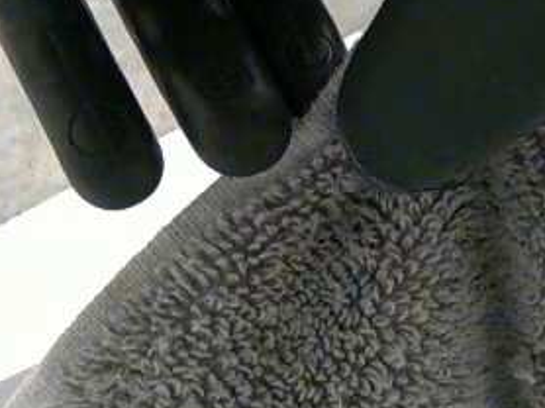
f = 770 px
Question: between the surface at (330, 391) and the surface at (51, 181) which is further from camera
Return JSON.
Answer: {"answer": "surface at (51, 181)"}

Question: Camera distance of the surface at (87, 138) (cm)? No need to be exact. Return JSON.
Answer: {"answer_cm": 13}

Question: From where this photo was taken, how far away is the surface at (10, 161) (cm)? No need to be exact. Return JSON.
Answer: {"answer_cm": 63}

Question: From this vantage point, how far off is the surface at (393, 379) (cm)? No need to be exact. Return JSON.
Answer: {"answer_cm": 15}

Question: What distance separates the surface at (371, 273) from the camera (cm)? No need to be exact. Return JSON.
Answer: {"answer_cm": 14}

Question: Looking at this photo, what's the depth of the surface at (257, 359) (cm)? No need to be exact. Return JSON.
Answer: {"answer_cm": 15}

